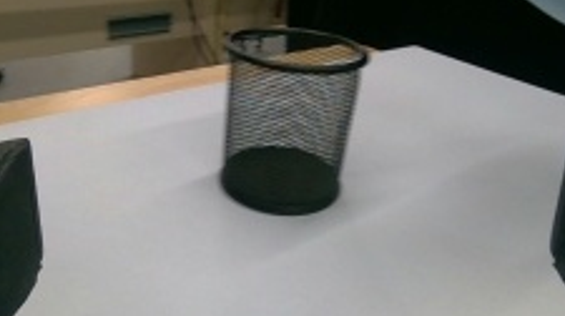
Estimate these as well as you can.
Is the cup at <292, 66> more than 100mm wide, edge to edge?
no

